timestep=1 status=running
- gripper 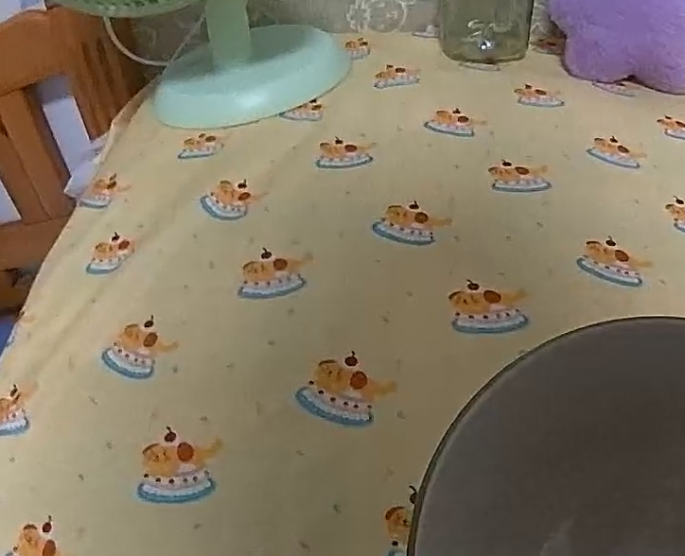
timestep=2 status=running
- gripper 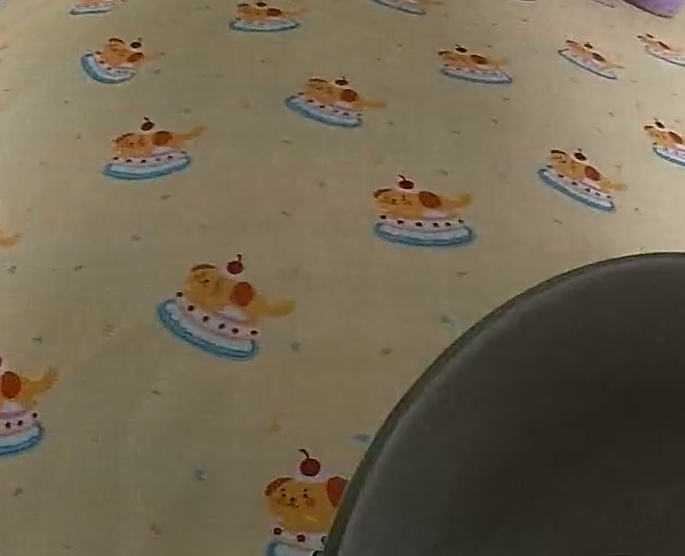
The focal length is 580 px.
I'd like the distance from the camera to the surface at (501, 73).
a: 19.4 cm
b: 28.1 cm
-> b
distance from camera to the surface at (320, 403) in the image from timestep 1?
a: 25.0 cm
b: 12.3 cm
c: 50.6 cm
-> a
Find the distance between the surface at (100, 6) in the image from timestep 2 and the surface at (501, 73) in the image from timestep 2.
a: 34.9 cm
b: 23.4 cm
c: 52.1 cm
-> b
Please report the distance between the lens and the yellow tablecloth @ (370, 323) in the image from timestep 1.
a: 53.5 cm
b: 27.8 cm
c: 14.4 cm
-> b
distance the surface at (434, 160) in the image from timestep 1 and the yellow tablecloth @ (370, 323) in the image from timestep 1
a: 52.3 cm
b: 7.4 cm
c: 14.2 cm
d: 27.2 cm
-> c
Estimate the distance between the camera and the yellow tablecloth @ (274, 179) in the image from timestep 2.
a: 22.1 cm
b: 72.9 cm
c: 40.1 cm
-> a
